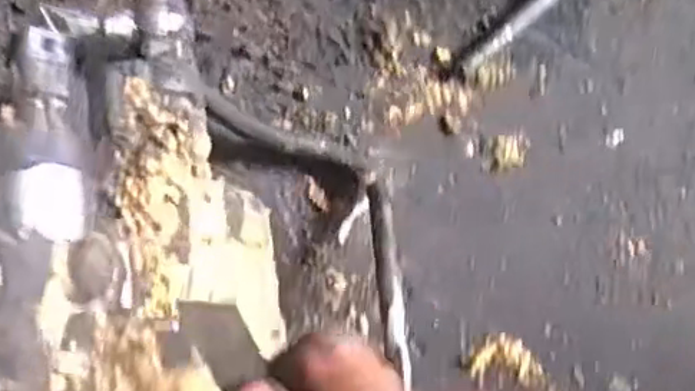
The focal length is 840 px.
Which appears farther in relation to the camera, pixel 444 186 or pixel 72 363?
pixel 444 186

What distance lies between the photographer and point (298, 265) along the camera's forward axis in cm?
42.6

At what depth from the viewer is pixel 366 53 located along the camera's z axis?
41.5 cm

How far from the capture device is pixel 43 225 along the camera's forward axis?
249 millimetres

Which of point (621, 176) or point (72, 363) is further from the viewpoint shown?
point (621, 176)

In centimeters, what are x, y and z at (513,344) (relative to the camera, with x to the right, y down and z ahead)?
(8.1, 7.2, 39.9)

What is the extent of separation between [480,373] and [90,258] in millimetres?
221

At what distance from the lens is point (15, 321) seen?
0.22 m

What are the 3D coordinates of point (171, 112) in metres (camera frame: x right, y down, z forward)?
(-0.074, -0.035, 0.361)

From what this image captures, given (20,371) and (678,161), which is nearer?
(20,371)

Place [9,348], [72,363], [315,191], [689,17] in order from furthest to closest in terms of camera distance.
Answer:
[315,191]
[689,17]
[72,363]
[9,348]

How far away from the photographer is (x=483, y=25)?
0.40m

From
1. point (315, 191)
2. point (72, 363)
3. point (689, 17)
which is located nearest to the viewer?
point (72, 363)

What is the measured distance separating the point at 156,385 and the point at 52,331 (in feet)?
0.23

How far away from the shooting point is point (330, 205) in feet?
1.38

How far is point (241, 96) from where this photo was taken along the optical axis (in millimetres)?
429

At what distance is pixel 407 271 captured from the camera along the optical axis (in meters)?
0.41

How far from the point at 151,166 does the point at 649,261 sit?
0.23 m

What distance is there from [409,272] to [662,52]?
0.16m

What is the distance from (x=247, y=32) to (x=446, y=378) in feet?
0.66

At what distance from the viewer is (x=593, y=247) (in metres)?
0.39

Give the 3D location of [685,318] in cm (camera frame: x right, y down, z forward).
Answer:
(15.9, 5.8, 38.1)

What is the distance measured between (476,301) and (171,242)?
15.8cm
